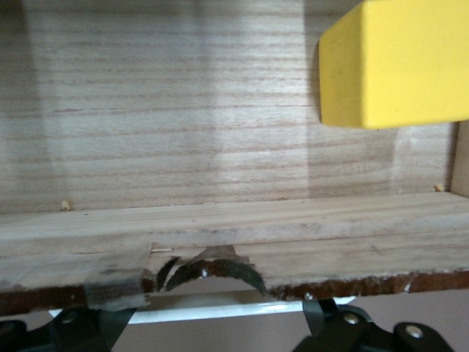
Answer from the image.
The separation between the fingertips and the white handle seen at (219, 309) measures 1.2 centimeters.
